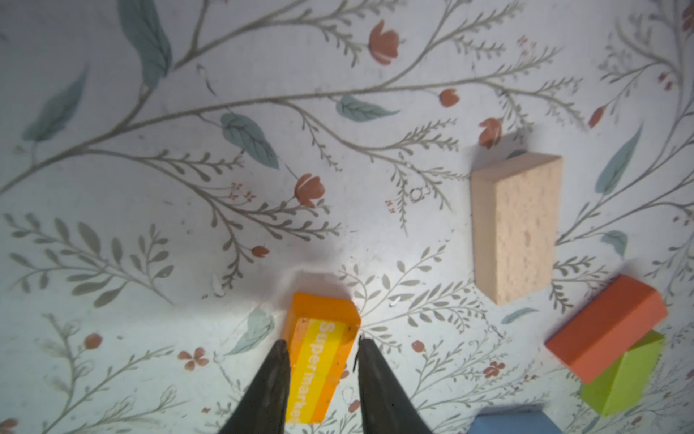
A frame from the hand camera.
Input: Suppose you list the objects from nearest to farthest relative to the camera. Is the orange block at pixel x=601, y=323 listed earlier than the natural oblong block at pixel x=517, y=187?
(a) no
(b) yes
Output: (a) no
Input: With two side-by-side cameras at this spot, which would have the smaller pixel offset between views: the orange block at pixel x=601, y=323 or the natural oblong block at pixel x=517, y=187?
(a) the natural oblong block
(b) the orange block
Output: (b) the orange block
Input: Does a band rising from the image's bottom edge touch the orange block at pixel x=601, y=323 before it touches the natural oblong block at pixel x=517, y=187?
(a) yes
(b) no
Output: (a) yes
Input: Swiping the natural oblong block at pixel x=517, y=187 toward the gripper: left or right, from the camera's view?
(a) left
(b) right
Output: (a) left
